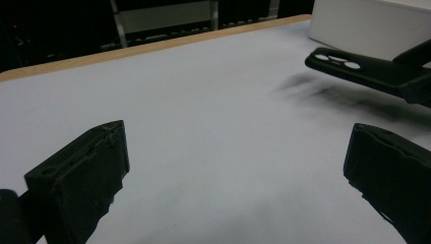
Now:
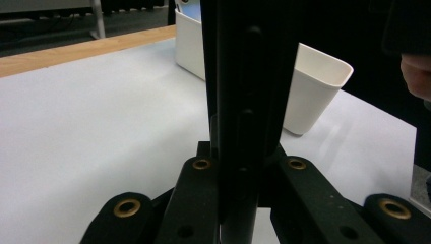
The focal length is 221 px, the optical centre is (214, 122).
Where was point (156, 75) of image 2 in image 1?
[292, 44]
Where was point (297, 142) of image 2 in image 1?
out of view
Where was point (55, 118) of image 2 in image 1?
[228, 63]
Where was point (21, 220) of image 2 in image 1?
[225, 107]
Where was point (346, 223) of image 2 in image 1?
on the gripper
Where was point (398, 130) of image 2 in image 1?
out of view
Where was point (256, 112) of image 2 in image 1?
moved
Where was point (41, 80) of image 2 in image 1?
[213, 45]
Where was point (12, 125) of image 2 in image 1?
[205, 65]
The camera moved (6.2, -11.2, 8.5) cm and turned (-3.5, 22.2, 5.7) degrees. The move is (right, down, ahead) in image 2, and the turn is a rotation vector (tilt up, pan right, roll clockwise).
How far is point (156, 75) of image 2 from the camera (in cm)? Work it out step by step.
In image 1: (292, 44)
Lens distortion: small
Without the rotation = (292, 44) rotated by (3.5, -22.2, -5.7) degrees = (196, 30)
Shift in y = 30 − 75 = -45 px
Pixels from centre = 30 − 122 = -92 px
Depth = (focal length × move down − pixels from centre × move ahead) / shift = (221 × (-11.2) − (-92) × 8.5) / (-45) = (-2475.2 − (-782)) / (-45) = -1693.2 / (-45) = 37.6 cm
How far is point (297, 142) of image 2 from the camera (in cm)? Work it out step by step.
In image 1: out of view, so can't triangulate
Estimated depth ≈ 31.4 cm
